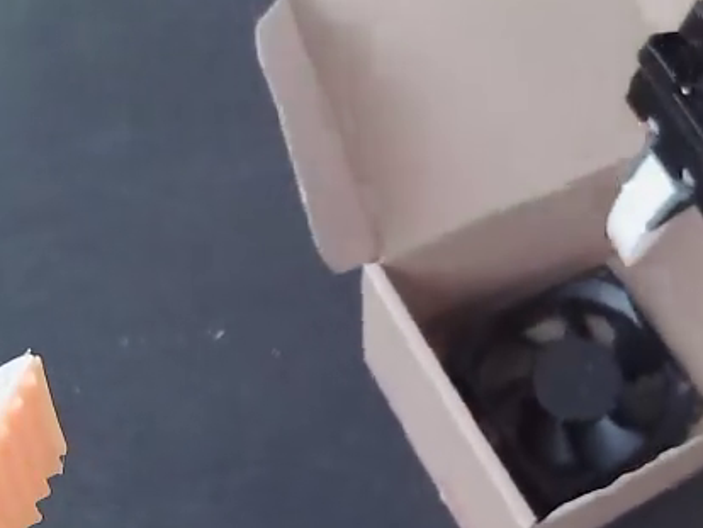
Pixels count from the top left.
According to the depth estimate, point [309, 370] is 45.3 centimetres from the camera.
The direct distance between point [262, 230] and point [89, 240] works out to 9.7 centimetres.
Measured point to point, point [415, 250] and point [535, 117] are 7.6 centimetres apart.
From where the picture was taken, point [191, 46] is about 57.6 centimetres away.
